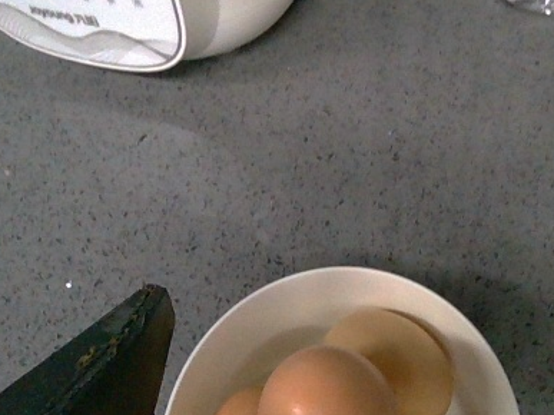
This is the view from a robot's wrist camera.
The image puts the bowl @ (477, 377) at a depth of 196 mm.
The surface at (112, 119) is more remote from the camera than the surface at (304, 275) by 135 mm.
In the real scene, the surface at (524, 23) and the bowl @ (477, 377) are separated by 248 mm, point to point.
Of the surface at (242, 211) and the surface at (95, 382), the one nearer the lens is the surface at (95, 382).
The surface at (3, 409) lies at roughly 74 mm from the camera.
Along the camera's viewing axis, the surface at (524, 23) is 344 mm out.
